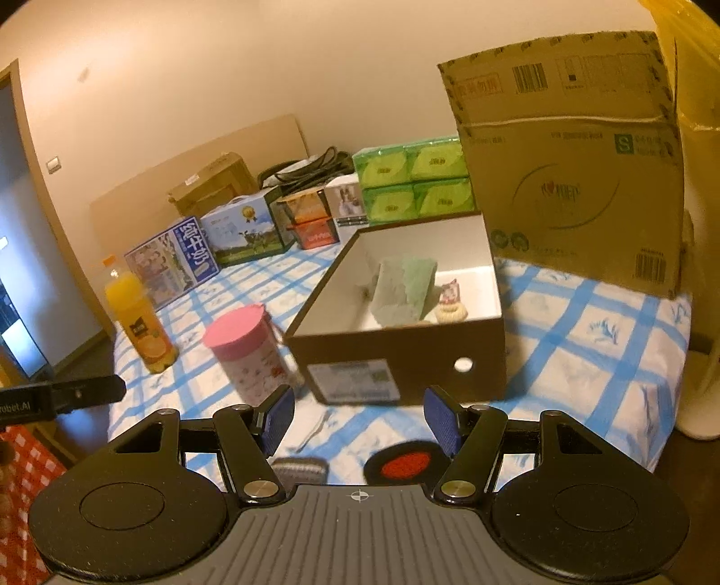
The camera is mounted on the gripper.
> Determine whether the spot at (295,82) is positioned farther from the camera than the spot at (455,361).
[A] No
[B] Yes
[B] Yes
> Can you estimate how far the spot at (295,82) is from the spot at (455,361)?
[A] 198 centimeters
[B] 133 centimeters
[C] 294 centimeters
[A] 198 centimeters
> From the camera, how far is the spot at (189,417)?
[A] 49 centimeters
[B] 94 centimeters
[A] 49 centimeters
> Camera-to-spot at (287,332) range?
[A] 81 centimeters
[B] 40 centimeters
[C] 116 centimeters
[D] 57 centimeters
[B] 40 centimeters
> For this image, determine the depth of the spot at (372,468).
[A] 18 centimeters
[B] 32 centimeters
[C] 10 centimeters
[B] 32 centimeters
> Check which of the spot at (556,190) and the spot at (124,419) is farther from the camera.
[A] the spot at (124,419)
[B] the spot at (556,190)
[A] the spot at (124,419)
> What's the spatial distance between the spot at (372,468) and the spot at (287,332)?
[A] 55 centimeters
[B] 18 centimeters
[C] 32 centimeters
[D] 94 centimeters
[B] 18 centimeters
